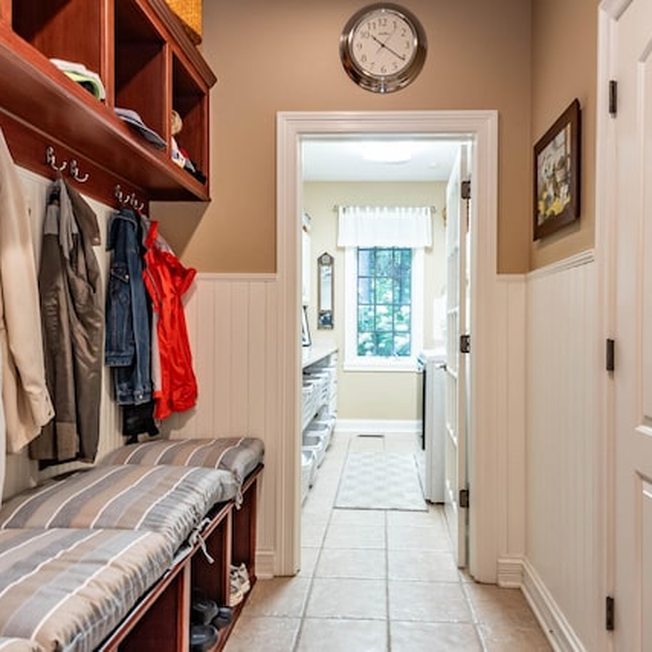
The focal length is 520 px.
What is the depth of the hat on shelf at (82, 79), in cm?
141.1
